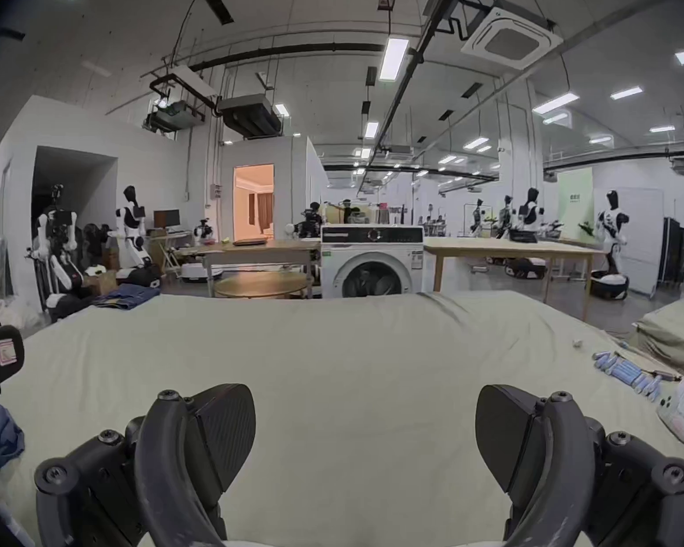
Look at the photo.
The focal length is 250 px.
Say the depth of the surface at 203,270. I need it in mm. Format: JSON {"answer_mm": 3461}
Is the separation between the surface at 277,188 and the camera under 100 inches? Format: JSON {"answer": false}
